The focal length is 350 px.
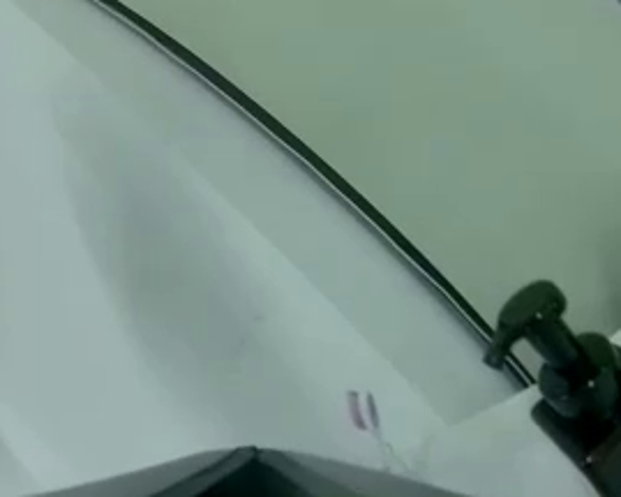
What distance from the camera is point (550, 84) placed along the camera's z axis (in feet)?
1.056

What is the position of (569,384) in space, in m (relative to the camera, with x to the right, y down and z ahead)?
(0.131, 0.064, 0.148)

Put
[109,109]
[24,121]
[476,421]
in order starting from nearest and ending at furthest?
[476,421] → [109,109] → [24,121]

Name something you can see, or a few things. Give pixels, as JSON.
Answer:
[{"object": "black pump dispenser", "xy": [599, 403]}]

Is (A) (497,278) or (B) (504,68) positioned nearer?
(B) (504,68)

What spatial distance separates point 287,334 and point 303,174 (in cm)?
22.2

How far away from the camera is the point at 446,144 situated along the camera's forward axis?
1.258ft

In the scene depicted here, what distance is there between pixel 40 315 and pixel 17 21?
20.72 inches

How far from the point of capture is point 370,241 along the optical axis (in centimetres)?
43.7

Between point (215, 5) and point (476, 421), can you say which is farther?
point (215, 5)

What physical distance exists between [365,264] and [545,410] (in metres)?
0.239

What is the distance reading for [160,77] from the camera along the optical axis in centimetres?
40.8

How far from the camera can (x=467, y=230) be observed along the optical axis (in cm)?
40.2

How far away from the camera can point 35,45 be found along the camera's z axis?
34.3cm

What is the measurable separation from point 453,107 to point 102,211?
1.384 ft

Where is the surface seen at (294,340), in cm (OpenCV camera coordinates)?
(-1.5, 8.6, 31.9)

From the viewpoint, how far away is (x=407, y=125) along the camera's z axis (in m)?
0.394

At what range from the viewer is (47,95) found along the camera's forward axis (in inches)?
14.20
